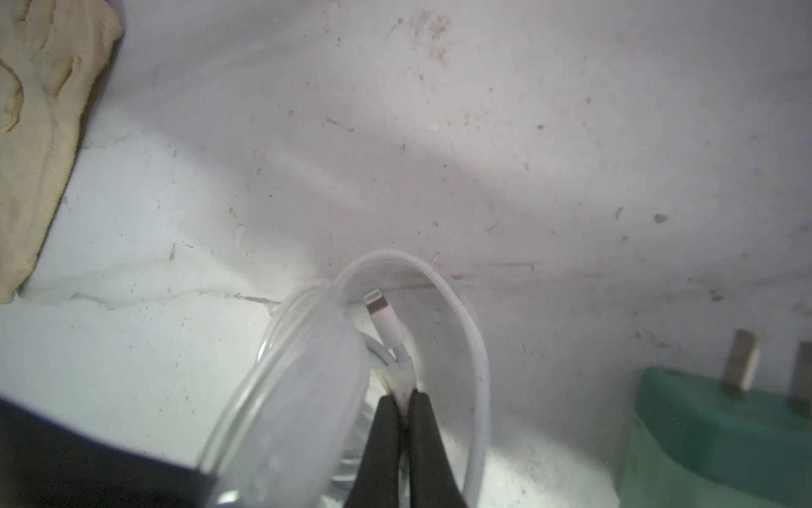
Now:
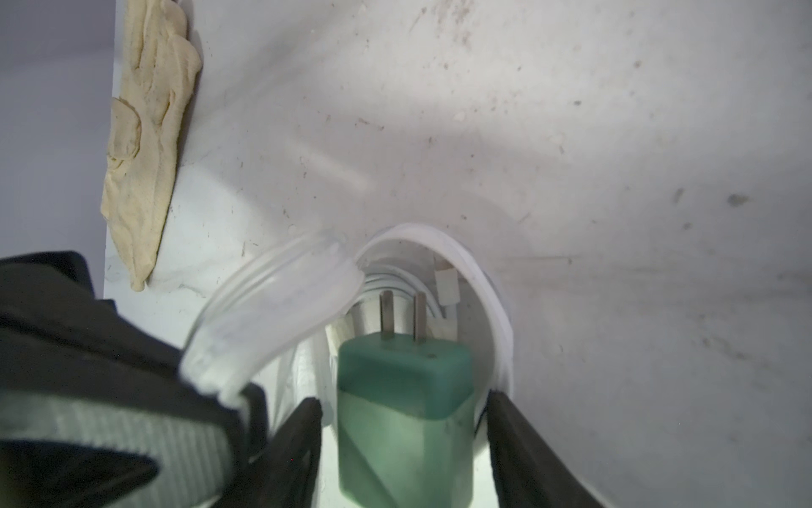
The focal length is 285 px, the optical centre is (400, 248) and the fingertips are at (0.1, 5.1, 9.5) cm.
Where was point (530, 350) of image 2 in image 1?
[497, 351]
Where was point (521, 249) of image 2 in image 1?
[489, 255]
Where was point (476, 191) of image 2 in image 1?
[448, 200]
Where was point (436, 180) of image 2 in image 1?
[409, 187]
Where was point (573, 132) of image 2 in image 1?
[536, 152]
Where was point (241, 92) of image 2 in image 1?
[179, 71]
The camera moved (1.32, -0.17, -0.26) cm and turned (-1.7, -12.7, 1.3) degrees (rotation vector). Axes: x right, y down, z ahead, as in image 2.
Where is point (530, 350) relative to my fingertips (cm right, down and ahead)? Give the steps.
In image 1: (497, 351)
Lens distortion: small
Without the rotation = (497, 351) rotated by (1.7, 12.7, -1.3) degrees = (576, 349)
Parallax in x = 576 - 530 = 46 px
Pixels from centre = 576 - 400 = 176 px
Depth = (focal length · move right - pixels from centre · move ahead) / parallax = (285 · 1.32 - 176 · (-0.26)) / 46 = (376.2 - (-45.76)) / 46 = 421.96 / 46 = 9.2 cm
Right of the camera ≈ 4.2 cm
Down from the camera ≈ 3.1 cm
From the fingertips = (right, down, depth) - fingertips = (4.2, 3.1, 9.2) - (0.1, 5.1, 9.5) = (4.1, -2.0, -0.3) cm
If I closed now, would that point be between the fingertips? no
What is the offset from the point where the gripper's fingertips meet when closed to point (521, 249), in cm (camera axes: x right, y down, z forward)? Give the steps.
In image 1: (489, 255)
Lens distortion: small
Without the rotation = (489, 255) rotated by (1.7, 12.7, -1.3) degrees = (565, 244)
Parallax in x = 565 - 521 = 44 px
Pixels from centre = 565 - 400 = 165 px
Depth = (focal length · move right - pixels from centre · move ahead) / parallax = (285 · 1.32 - 165 · (-0.26)) / 44 = (376.2 - (-42.9)) / 44 = 419.1 / 44 = 9.5 cm
Right of the camera = (x - centre x) · depth / focal length = (521 - 400) · 9.5 / 285 = 4.0 cm
Down from the camera = (y - centre y) · depth / focal length = (249 - 248) · 9.5 / 285 = 0.0 cm
From the fingertips = (right, down, depth) - fingertips = (4.0, 0.0, 9.5) - (0.1, 5.1, 9.5) = (3.9, -5.1, 0.0) cm
If I closed now, would that point be between the fingertips? no
